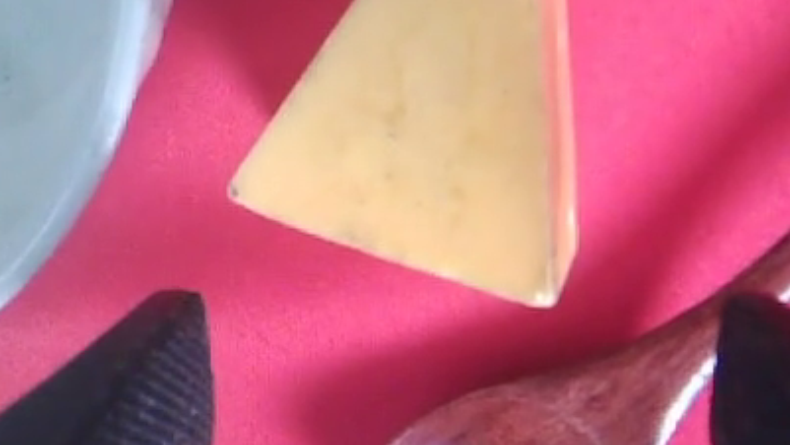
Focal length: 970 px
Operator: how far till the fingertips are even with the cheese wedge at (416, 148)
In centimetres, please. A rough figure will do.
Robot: 2 centimetres along the approach axis.
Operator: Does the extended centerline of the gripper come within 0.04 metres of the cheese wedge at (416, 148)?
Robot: yes
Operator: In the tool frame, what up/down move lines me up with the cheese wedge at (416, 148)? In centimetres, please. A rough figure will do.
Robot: Move the gripper 2 centimetres up.
